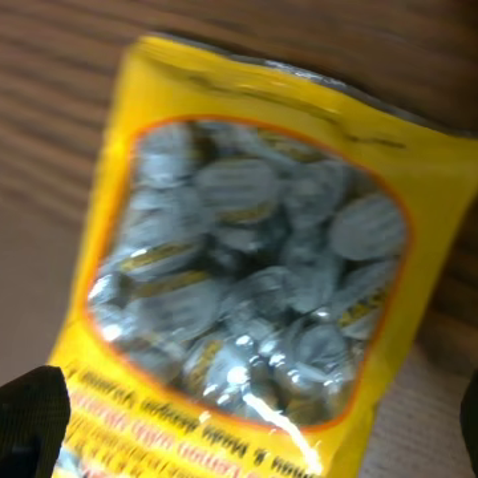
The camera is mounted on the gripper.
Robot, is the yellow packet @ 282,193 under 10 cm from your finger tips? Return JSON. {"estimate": true}
